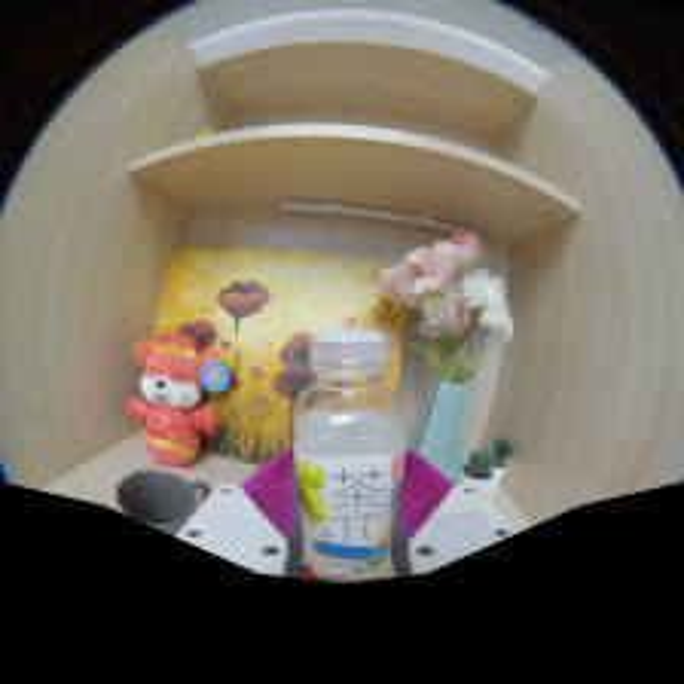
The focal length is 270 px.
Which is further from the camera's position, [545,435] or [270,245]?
[270,245]

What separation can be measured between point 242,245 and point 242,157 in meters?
0.233

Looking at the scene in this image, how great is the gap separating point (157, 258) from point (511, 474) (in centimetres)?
82.0

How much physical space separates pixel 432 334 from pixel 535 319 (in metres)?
0.218

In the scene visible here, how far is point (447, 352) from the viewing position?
38.2 cm

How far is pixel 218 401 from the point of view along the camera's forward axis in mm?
436

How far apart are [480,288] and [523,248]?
0.776 ft

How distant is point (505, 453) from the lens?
1.247 ft

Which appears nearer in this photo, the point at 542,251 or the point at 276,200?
the point at 542,251

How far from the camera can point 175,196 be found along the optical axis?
416mm

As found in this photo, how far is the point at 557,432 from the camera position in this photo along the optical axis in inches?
11.32

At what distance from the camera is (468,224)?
1.492 feet

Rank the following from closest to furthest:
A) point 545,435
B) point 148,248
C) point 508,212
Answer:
point 545,435 → point 508,212 → point 148,248

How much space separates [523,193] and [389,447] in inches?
15.44

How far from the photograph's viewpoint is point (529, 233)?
394 millimetres

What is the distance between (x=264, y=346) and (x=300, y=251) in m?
0.187

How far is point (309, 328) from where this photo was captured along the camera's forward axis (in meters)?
0.454

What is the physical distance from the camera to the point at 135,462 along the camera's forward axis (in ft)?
1.035

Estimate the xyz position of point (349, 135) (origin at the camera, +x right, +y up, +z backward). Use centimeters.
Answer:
(0.8, 24.7, -25.1)

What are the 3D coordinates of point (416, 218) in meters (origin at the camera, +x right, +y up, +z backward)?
(0.144, 0.239, -0.467)

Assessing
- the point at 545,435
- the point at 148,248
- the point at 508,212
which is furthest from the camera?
the point at 148,248

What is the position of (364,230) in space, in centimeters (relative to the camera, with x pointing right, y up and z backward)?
(4.4, 22.2, -50.4)
